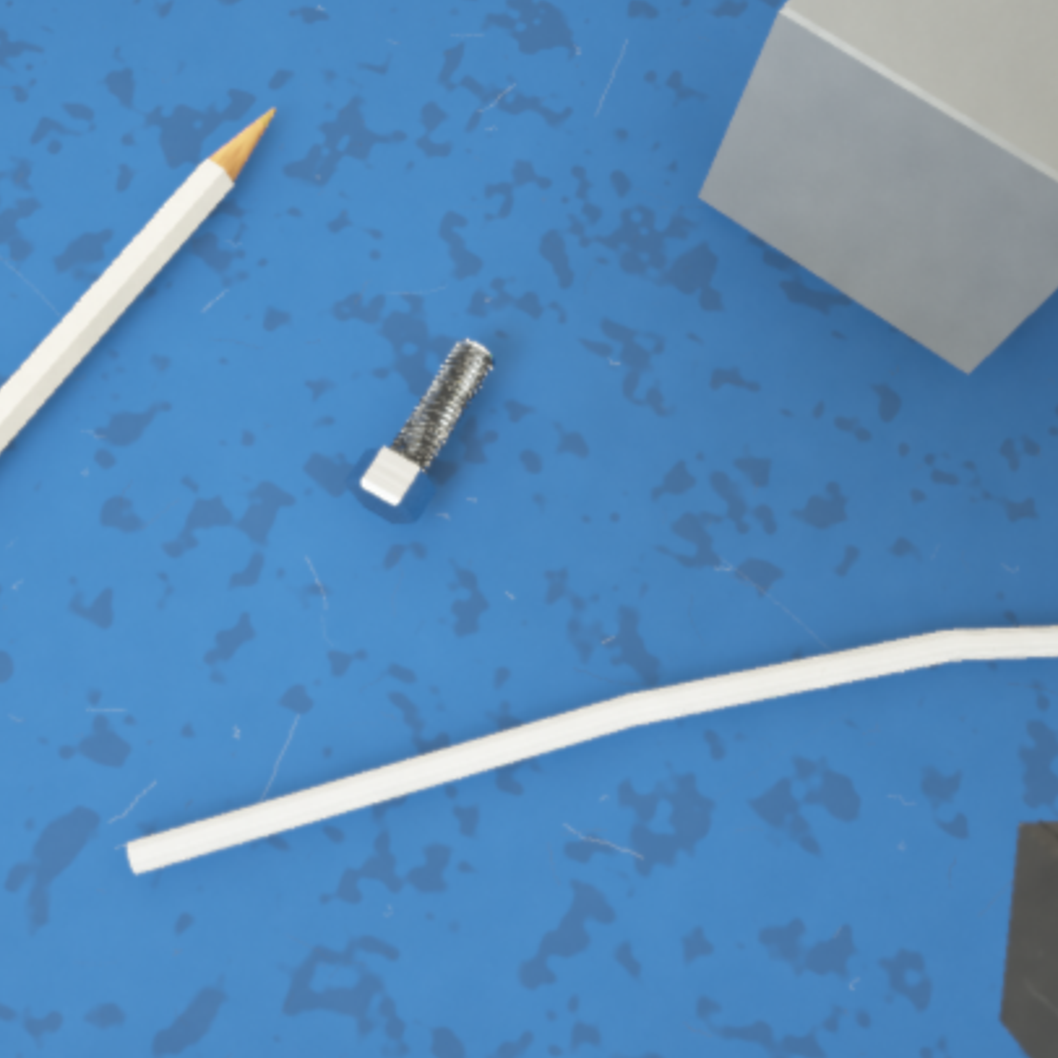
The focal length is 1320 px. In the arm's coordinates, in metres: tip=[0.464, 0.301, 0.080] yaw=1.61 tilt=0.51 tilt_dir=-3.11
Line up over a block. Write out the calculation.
Block: at (949, 121)
Going straight down, the gripper lands at: (369, 932)
Error right in the image: about 0.086 m
Error up in the image: about 0.115 m
Image right, in the arm's axes = (cos(yaw), sin(yaw)) = (cos(1.61), sin(1.61)) = (-0.039, 0.999)
Image up, in the arm's axes = (-sin(yaw), cos(yaw)) = (-0.999, -0.039)
Move = error right * image right + error up * image up = 0.086 * (-0.039, 0.999) + 0.115 * (-0.999, -0.039) = (-0.118, 0.081) m
Goal = tip + move = (0.464, 0.301) + (-0.118, 0.081) = (0.346, 0.382) m
Distance to move = sqrt((-0.118)^2 + 0.081^2) = 0.143 m
Already lined up (within 0.02 m)? 0.143 >= 0.02, so no
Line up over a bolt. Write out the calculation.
Bolt: at (420, 439)
Going straight down, the gripper lands at: (369, 932)
Error right in the image: about 0.008 m
Error up in the image: about 0.080 m
Image right, in the arm's axes = (cos(yaw), sin(yaw)) = (cos(1.61), sin(1.61)) = (-0.039, 0.999)
Image up, in the arm's axes = (-sin(yaw), cos(yaw)) = (-0.999, -0.039)
Move = error right * image right + error up * image up = 0.008 * (-0.039, 0.999) + 0.080 * (-0.999, -0.039) = (-0.080, 0.005) m
Goal = tip + move = (0.464, 0.301) + (-0.080, 0.005) = (0.384, 0.306) m
Distance to move = sqrt((-0.080)^2 + 0.005^2) = 0.080 m
Already lined up (within 0.02 m)? 0.080 >= 0.02, so no
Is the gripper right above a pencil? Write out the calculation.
Pencil: at (27, 392)
Going straight down, the gripper lands at: (369, 932)
Error right in the image: about -0.061 m
Error up in the image: about 0.089 m
Image right, in the arm's axes = (cos(yaw), sin(yaw)) = (cos(1.61), sin(1.61)) = (-0.039, 0.999)
Image up, in the arm's axes = (-sin(yaw), cos(yaw)) = (-0.999, -0.039)
Move = error right * image right + error up * image up = -0.061 * (-0.039, 0.999) + 0.089 * (-0.999, -0.039) = (-0.087, -0.064) m
Goal = tip + move = (0.464, 0.301) + (-0.087, -0.064) = (0.377, 0.237) m
Distance to move = sqrt((-0.087)^2 + (-0.064)^2) = 0.108 m
Lined up (within 0.02 m)? 0.108 >= 0.02, so no
